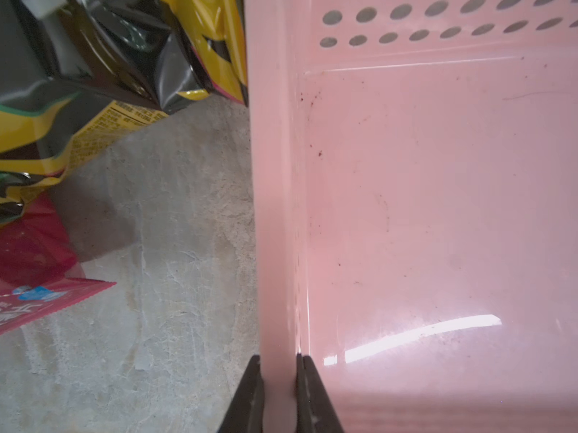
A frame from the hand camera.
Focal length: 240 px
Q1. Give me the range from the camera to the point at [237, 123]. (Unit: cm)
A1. 15.1

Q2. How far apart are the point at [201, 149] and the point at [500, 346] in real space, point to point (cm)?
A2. 21.5

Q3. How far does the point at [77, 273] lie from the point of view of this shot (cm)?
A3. 15.9

